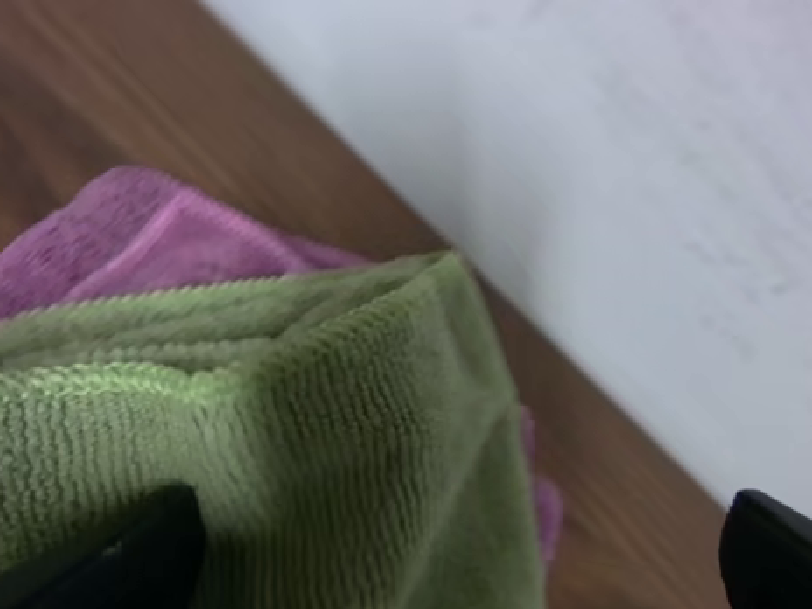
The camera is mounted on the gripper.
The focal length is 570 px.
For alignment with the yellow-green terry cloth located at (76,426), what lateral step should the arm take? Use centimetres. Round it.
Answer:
6 cm left
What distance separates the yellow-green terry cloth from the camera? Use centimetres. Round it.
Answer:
9 cm
